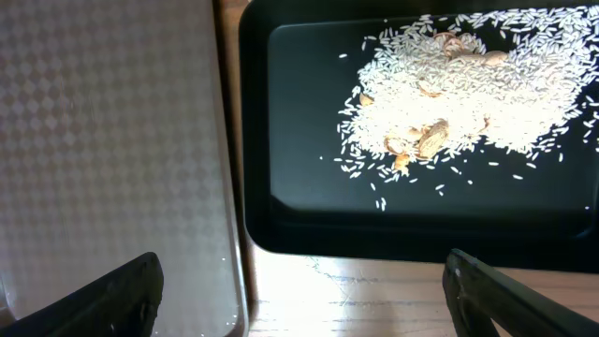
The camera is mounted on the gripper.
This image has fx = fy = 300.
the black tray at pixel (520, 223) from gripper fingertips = 222 mm
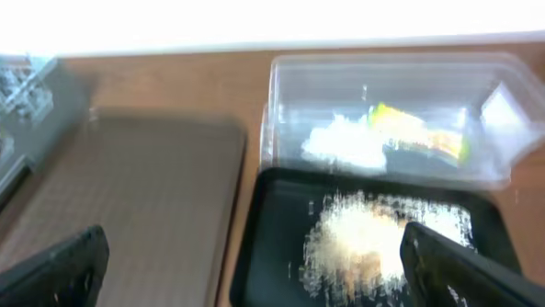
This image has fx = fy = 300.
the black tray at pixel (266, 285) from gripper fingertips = 257 mm
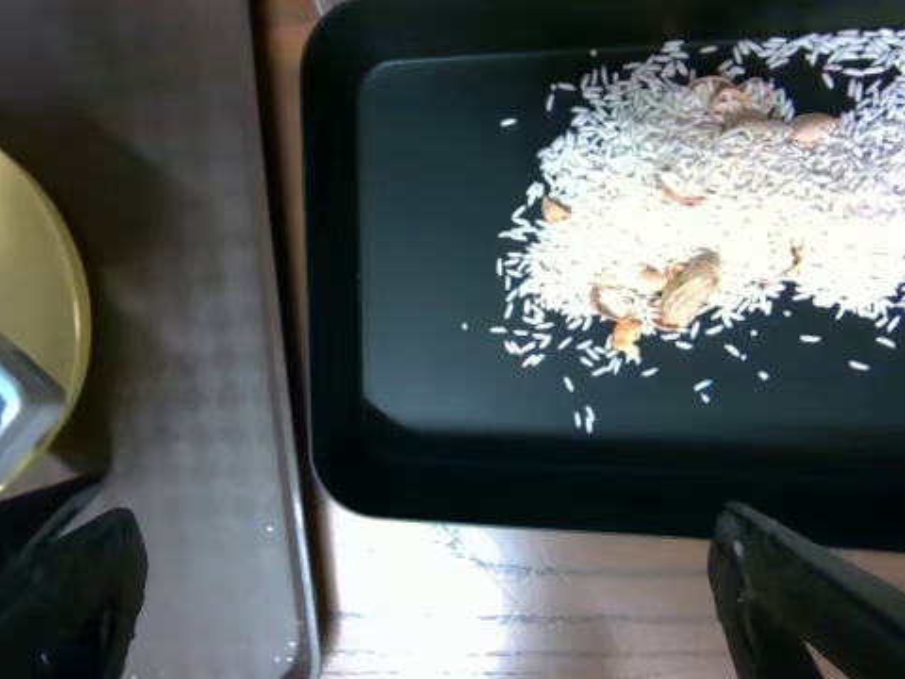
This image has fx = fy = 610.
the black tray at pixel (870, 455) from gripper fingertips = 223 mm
